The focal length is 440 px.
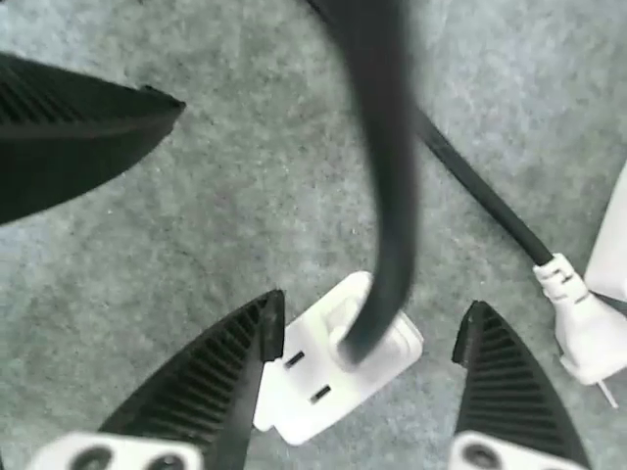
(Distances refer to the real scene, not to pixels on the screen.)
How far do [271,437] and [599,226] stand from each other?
126mm

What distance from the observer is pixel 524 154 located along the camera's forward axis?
13.1cm

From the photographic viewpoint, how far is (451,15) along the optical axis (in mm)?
124

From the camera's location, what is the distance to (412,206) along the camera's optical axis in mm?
135

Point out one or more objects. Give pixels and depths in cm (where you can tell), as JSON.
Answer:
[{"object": "plug", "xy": [578, 317], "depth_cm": 13.0}, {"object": "white outlet socket", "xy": [328, 383], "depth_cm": 13.8}, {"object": "thick black cable", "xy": [387, 176]}]

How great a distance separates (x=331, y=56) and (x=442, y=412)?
11.9cm

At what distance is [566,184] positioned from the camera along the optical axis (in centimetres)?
13.2

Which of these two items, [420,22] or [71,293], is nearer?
[420,22]

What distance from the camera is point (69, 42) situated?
0.423 ft

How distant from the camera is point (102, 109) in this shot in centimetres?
8.2

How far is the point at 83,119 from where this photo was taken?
0.250 ft

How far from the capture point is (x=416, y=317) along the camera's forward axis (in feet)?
0.467

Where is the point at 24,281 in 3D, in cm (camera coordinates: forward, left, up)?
(14.5, 9.8, -1.5)

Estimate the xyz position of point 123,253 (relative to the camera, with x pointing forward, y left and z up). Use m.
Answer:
(0.141, 0.064, -0.006)

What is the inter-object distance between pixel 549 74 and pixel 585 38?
14mm
